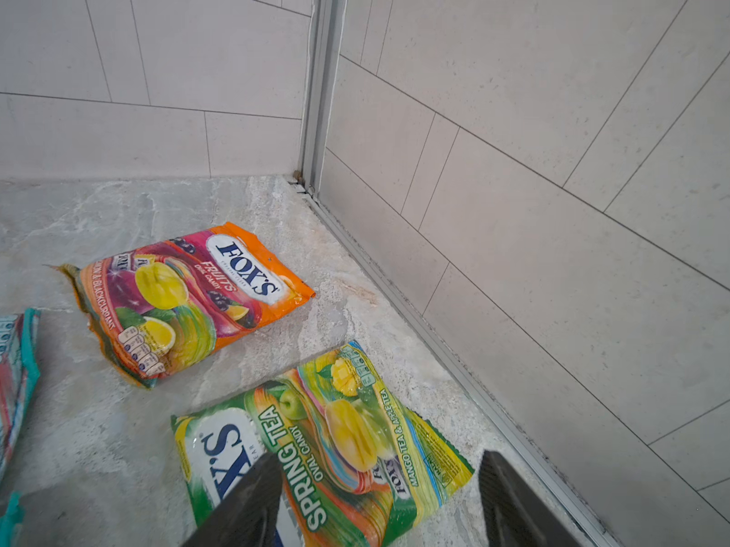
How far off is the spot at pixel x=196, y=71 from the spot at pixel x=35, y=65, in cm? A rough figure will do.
15 cm
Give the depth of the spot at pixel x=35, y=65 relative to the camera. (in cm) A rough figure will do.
34 cm
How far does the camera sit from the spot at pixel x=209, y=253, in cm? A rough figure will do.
31 cm
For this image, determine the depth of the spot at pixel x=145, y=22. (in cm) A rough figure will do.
36 cm
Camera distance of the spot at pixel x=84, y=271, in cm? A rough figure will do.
24 cm
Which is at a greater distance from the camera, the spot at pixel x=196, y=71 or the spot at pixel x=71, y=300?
the spot at pixel x=196, y=71
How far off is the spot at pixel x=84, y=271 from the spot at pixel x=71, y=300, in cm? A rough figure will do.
4 cm
